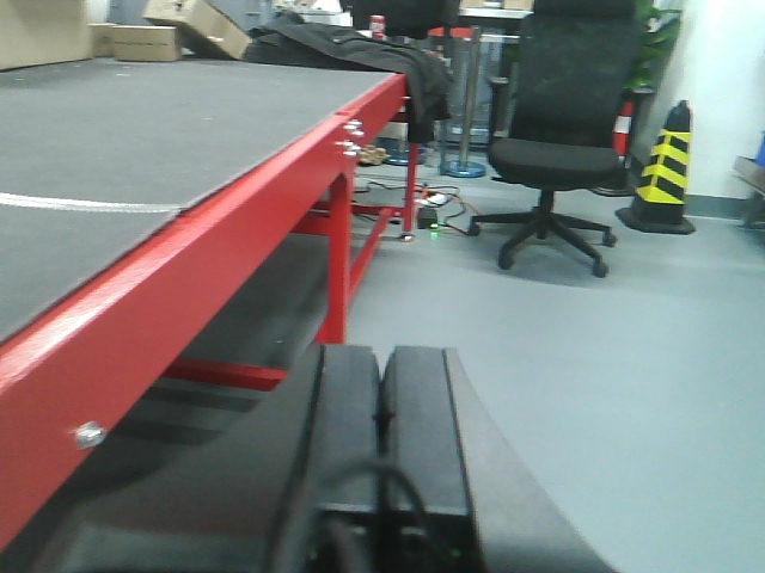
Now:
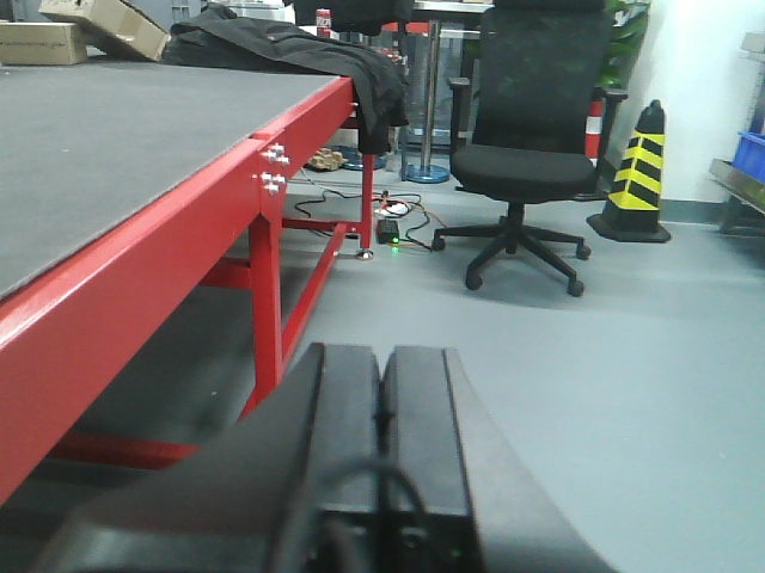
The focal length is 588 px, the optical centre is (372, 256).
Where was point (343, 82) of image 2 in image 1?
[398, 78]
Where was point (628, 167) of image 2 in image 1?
[655, 163]
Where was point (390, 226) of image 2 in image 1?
[429, 213]
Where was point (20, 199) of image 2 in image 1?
[197, 146]
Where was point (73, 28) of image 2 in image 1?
[175, 30]
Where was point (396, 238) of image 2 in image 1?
[435, 223]
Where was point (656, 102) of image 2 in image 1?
[684, 102]
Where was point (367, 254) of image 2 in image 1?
[408, 237]
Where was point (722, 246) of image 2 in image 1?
[745, 239]
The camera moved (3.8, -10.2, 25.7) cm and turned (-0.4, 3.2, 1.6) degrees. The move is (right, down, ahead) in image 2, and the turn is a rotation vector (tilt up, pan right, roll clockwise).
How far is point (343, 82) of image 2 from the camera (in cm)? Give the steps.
Match in image 1: (398, 78)
Lens distortion: small
Without the rotation = (398, 78) rotated by (0.4, -3.2, -1.6) degrees = (360, 73)
Shift in x = 360 - 343 = 17 px
Pixels from centre = 360 - 372 = -12 px
Depth = (focal length · move right - pixels from centre · move ahead) / shift = (588 · 3.8 - (-12) · 25.7) / 17 = (2234.4 - (-308.4)) / 17 = 2542.8 / 17 = 149.6 cm
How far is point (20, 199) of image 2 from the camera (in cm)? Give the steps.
Match in image 1: (197, 146)
Lens distortion: small
Without the rotation = (197, 146) rotated by (0.4, -3.2, -1.6) degrees = (157, 145)
Shift in x = 157 - 20 = 137 px
Pixels from centre = 157 - 372 = -215 px
Depth = (focal length · move right - pixels from centre · move ahead) / shift = (588 · 3.8 - (-215) · 25.7) / 137 = (2234.4 - (-5525.5)) / 137 = 7759.9 / 137 = 56.6 cm
